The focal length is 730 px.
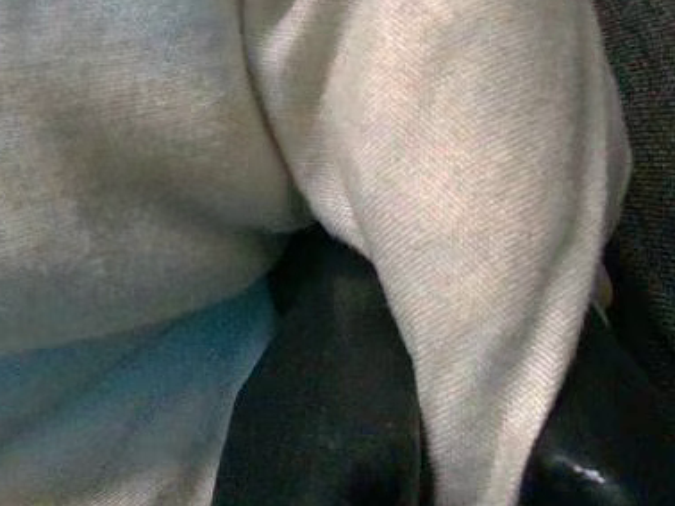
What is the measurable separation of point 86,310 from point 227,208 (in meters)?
0.01

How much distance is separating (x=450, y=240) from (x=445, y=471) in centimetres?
1.9

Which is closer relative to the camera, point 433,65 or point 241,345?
point 433,65

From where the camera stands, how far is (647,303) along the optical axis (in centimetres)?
9.1

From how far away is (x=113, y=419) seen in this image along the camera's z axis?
0.08 m

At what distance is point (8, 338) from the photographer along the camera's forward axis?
0.216ft

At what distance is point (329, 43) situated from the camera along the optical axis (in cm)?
6.3

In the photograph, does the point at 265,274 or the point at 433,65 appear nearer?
the point at 433,65

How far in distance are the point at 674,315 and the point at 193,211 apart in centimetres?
5.9

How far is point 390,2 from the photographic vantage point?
0.196ft

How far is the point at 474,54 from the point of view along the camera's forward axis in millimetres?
57

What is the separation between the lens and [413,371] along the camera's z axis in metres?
0.06

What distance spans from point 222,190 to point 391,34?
0.067 ft

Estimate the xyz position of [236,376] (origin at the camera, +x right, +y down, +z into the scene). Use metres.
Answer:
(-0.011, 0.013, 0.081)

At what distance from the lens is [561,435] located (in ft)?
0.19

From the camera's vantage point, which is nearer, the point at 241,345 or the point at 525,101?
the point at 525,101

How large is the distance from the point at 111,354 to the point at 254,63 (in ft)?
0.11

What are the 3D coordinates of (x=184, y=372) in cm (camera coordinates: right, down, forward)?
(-1.6, 1.3, 8.0)

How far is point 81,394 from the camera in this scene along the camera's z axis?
0.08 m

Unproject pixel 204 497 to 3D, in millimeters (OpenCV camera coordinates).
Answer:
(-14, 25, 77)
